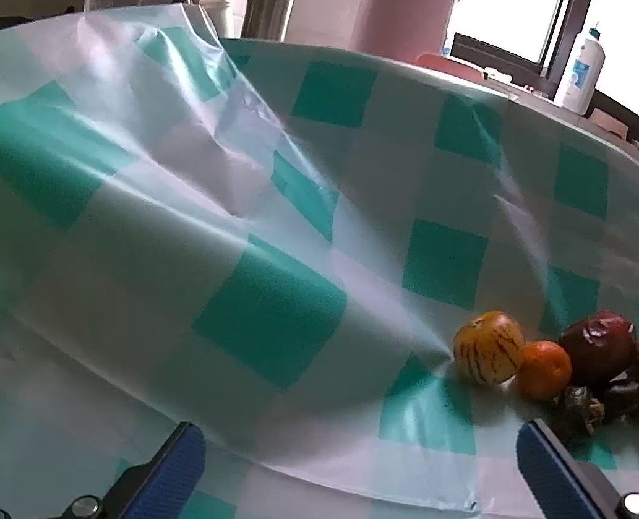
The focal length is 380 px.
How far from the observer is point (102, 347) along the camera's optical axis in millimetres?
112

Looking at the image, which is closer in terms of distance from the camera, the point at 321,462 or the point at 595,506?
the point at 595,506

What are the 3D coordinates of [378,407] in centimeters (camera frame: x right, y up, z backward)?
(3.1, -7.9, -19.2)

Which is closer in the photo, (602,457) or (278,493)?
(278,493)

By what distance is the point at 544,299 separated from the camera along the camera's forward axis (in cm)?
25.4

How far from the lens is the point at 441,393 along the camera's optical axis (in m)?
0.21

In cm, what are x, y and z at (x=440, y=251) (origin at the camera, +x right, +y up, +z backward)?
(8.6, 0.7, -26.2)

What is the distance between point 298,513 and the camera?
0.446ft

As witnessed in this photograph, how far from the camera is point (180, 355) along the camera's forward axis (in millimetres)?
130

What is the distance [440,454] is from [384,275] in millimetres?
121

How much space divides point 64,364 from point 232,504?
0.292 feet

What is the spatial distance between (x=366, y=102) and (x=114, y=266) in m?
0.23

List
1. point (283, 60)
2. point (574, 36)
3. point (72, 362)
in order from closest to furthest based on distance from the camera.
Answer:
point (72, 362), point (283, 60), point (574, 36)

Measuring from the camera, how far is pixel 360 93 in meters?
0.28

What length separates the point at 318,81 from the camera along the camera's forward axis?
0.29 metres

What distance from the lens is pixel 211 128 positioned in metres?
0.18

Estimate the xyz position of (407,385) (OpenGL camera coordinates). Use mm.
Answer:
(51, -72, -207)

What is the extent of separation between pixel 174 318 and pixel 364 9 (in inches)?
19.84

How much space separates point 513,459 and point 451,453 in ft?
0.13

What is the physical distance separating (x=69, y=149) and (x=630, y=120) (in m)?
1.21

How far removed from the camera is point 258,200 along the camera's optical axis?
0.19 metres

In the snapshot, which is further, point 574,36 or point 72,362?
point 574,36

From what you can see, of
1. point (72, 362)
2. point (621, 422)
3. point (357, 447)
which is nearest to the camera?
point (72, 362)
